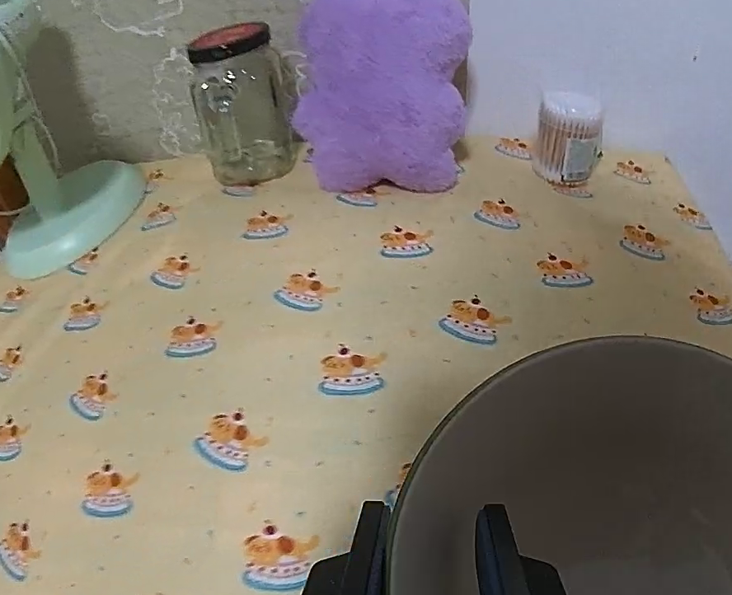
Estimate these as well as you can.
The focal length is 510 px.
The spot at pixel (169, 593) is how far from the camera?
around 21.4 cm
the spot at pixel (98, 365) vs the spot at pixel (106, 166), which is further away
the spot at pixel (106, 166)
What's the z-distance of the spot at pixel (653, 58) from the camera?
around 40.3 cm
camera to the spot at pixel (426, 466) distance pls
around 10.8 cm
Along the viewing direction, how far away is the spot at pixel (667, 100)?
around 43.1 cm
